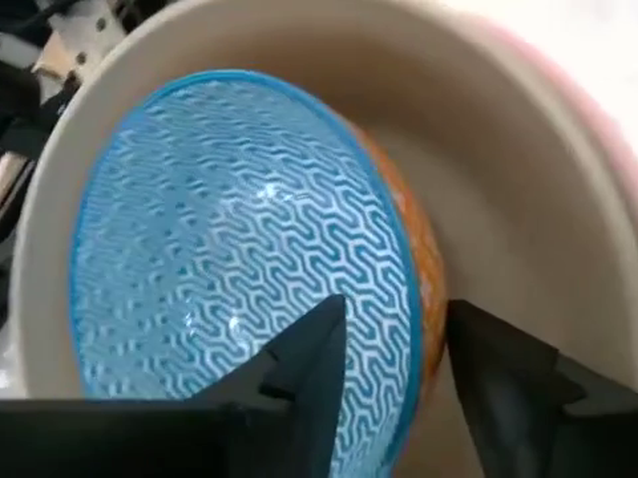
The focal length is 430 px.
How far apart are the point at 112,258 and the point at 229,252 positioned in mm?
38

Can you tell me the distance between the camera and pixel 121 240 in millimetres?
137

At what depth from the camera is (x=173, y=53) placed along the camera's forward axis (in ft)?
0.42

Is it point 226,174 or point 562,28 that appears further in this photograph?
point 562,28

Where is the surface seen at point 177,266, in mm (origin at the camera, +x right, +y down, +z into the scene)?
(-42, 8, 135)

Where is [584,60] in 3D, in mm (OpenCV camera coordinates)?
(110, -74, 169)

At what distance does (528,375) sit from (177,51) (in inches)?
4.87

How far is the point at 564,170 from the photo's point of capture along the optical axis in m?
0.09

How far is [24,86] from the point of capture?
0.980 feet

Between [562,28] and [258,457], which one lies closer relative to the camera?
[258,457]

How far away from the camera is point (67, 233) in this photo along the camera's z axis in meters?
0.14

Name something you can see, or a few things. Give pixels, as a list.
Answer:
- cream-white bowl [516, 226]

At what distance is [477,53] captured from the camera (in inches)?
3.73

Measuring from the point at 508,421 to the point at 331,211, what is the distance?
0.06m

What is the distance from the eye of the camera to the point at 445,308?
0.318ft

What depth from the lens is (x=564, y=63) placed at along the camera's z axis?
17.4 centimetres

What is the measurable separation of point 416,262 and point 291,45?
72 mm

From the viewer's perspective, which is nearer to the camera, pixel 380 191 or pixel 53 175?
pixel 380 191
